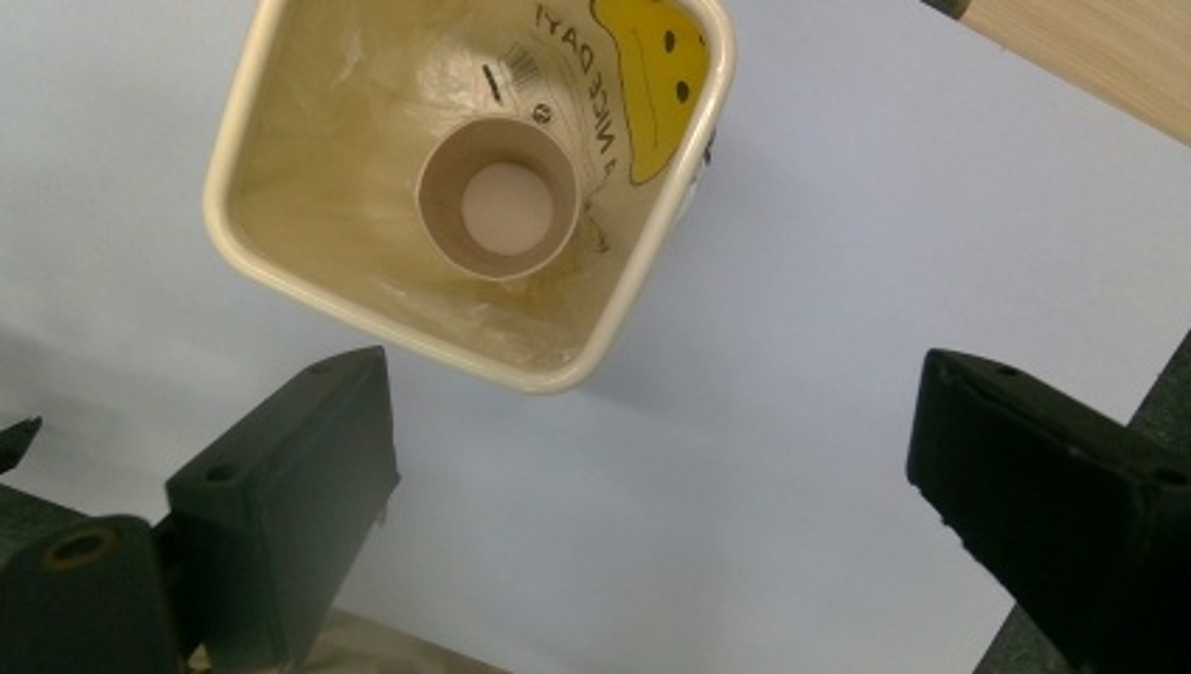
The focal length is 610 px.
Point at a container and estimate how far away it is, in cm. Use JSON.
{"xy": [366, 77], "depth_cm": 28.5}
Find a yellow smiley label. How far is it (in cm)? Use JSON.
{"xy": [641, 49], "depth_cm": 25.0}
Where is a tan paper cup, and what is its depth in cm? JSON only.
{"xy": [498, 181], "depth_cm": 34.8}
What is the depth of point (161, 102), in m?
0.339
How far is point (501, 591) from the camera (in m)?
0.411
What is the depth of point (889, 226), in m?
0.369
